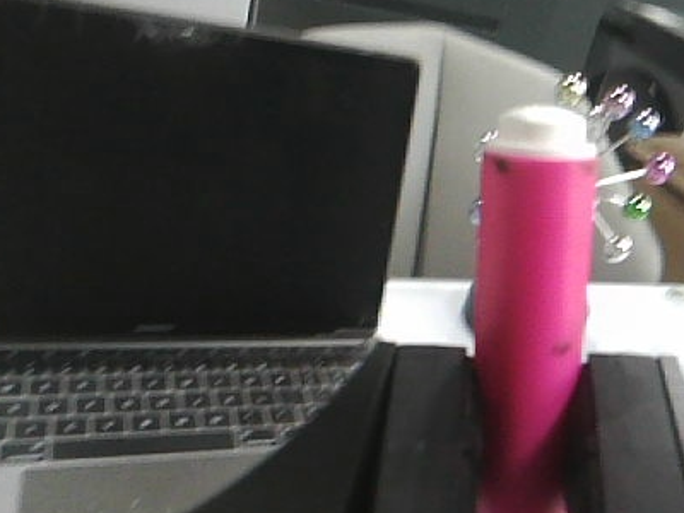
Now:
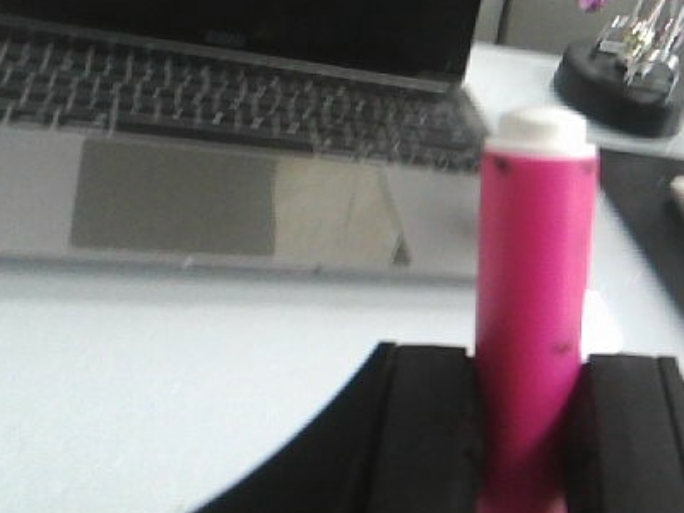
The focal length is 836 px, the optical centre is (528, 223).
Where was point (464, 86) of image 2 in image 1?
[379, 335]
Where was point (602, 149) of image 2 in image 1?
hidden
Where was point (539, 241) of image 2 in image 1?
moved
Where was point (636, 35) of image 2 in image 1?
hidden
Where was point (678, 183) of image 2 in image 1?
hidden
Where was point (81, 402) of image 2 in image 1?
out of view
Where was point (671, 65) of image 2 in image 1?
hidden
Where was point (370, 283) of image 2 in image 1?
out of view
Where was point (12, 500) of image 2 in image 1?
out of view
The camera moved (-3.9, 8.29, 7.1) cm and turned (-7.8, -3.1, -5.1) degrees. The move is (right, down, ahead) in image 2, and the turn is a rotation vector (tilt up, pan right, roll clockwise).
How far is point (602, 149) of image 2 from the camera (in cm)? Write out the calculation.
Match in image 1: hidden, so can't triangulate
Depth ≈ 57.8 cm
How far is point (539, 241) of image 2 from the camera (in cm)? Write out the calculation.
Match in image 1: it moved, so can't triangulate
Depth ≈ 10.0 cm
